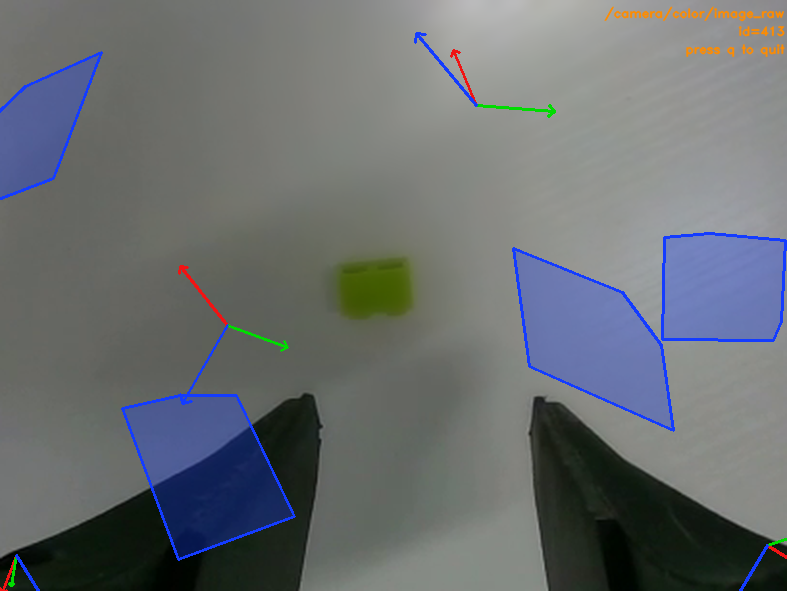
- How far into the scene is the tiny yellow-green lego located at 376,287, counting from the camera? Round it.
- 6 inches
